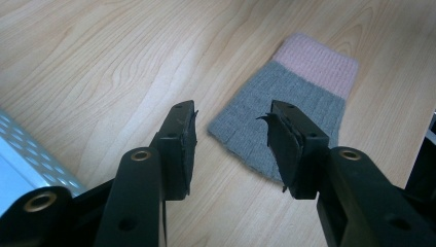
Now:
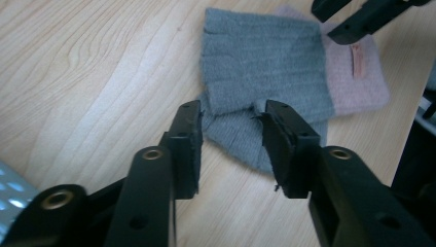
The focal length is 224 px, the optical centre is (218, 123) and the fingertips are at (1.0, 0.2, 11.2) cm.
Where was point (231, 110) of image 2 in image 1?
[249, 125]
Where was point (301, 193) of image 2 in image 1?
[309, 194]
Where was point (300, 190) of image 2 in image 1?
[308, 191]
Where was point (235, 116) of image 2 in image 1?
[253, 131]
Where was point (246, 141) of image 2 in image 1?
[262, 153]
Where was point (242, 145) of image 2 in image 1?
[258, 157]
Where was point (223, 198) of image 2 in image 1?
[240, 203]
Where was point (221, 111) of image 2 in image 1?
[240, 126]
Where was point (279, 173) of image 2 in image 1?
[286, 174]
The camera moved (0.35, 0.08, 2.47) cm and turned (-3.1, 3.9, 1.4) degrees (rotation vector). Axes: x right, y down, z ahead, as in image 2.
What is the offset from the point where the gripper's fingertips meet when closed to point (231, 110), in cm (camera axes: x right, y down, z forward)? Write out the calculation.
In image 1: (249, 125)
Lens distortion: small
Without the rotation = (249, 125) rotated by (3.1, -3.9, -1.4) degrees = (233, 112)
Shift in x = 233 - 231 = 2 px, too small to triangulate
Estimated depth ≈ 17.4 cm
Right of the camera = (x - centre x) * depth / focal length = (231 - 218) * 17.4 / 224 = 1.0 cm
Down from the camera = (y - centre y) * depth / focal length = (110 - 123) * 17.4 / 224 = -1.0 cm
Offset = (right, down, depth) - fingertips = (1.0, -1.0, 17.4) - (1.0, 0.2, 11.2) = (0.0, -1.2, 6.2) cm
Would the fingertips close on that exact spot? no
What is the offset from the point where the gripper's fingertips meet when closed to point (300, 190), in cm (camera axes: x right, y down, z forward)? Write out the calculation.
In image 1: (308, 191)
Lens distortion: small
Without the rotation = (308, 191) rotated by (3.1, -3.9, -1.4) degrees = (291, 175)
Shift in y = 175 - 190 = -15 px
Pixels from centre = 175 - 123 = 52 px
Depth = (focal length * move down - pixels from centre * move ahead) / shift = (224 * 0.08 - 52 * 2.47) / (-15) = (17.92 - 128.44) / (-15) = -110.52 / (-15) = 7.4 cm
Right of the camera = (x - centre x) * depth / focal length = (300 - 218) * 7.4 / 224 = 2.7 cm
Down from the camera = (y - centre y) * depth / focal length = (190 - 123) * 7.4 / 224 = 2.2 cm
Offset = (right, down, depth) - fingertips = (2.7, 2.2, 7.4) - (1.0, 0.2, 11.2) = (1.7, 2.0, -3.8) cm
Would the fingertips close on that exact spot? maybe
